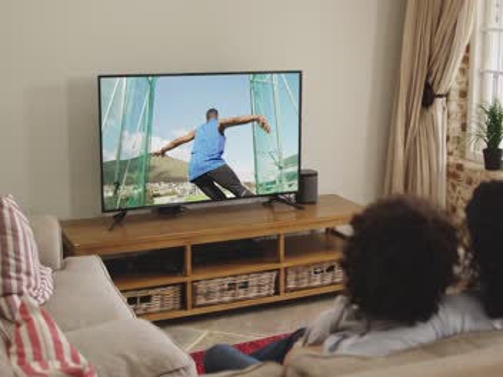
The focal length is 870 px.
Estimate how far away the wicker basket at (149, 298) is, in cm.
428.1
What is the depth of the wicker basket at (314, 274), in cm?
469.1
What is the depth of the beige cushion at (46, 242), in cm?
382.7
